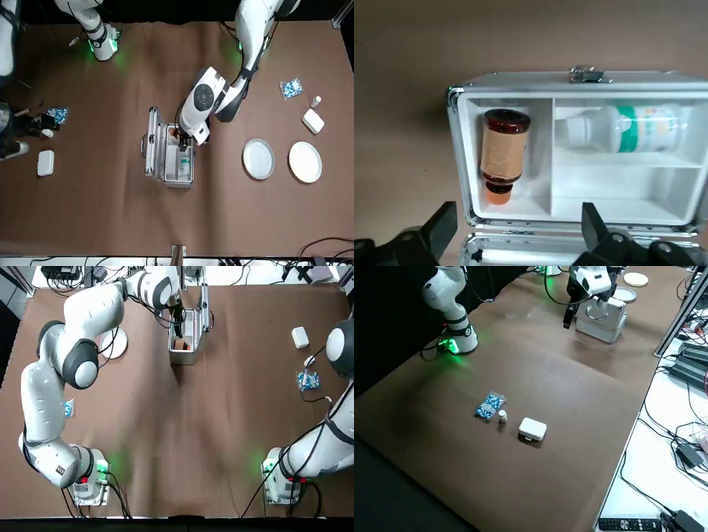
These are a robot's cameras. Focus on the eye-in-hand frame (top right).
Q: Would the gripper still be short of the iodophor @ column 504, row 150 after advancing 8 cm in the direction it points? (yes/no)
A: no
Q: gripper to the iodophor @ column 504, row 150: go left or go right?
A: Left, judging by the image.
